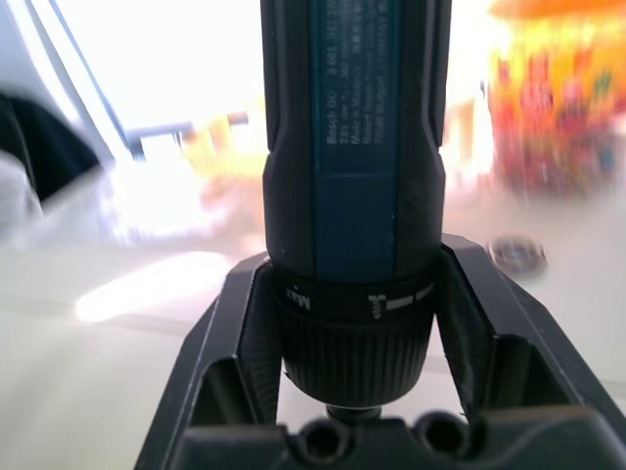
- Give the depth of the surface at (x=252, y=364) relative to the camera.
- 65 millimeters
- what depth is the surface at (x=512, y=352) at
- 61 millimeters
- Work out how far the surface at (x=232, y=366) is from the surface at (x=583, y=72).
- 411 millimeters
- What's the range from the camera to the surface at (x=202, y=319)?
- 68 millimeters
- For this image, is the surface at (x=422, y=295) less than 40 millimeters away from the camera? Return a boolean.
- false
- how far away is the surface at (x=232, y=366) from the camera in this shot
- 60 millimeters
